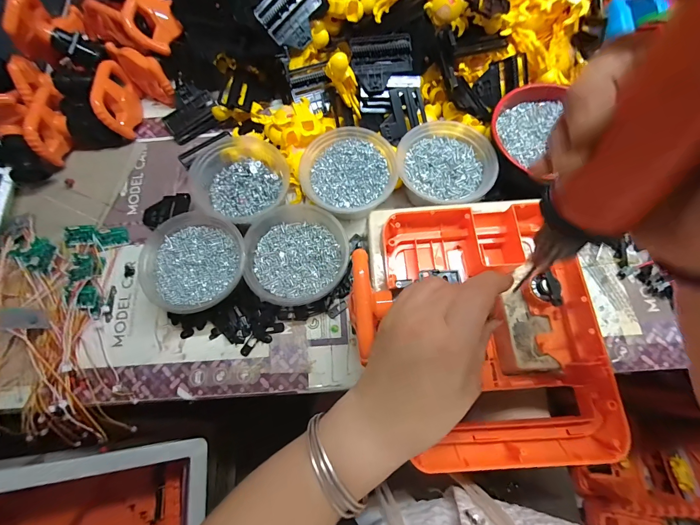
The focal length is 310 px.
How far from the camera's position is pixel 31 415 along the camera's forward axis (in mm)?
342

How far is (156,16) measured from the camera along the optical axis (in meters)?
0.412

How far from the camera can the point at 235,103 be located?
0.412m

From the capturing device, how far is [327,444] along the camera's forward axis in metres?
0.203

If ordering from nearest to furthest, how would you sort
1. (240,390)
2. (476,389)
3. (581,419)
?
(476,389), (581,419), (240,390)

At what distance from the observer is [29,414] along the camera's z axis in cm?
34.1

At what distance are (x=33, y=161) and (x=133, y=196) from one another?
0.117 metres

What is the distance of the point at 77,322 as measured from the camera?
1.173 feet

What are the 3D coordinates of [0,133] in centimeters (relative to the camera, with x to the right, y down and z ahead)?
(-43.1, -15.9, 38.7)

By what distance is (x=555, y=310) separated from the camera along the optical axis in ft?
0.989

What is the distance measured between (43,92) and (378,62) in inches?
16.83

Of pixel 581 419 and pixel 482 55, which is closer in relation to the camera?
pixel 581 419

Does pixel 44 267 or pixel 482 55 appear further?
pixel 482 55

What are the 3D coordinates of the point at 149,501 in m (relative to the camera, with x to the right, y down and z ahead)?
(-0.407, 0.485, 0.636)

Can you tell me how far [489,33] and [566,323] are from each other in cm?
36.0

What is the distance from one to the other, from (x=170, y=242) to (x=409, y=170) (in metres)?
0.280

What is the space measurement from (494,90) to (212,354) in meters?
0.475

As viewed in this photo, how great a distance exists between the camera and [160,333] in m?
0.362

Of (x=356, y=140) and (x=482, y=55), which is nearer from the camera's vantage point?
(x=356, y=140)

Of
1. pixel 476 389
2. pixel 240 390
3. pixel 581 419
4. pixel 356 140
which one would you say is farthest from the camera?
pixel 356 140

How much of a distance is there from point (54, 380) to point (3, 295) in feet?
0.422

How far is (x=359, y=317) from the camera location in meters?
0.246

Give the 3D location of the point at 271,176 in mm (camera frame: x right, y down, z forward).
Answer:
(-97, -106, 386)
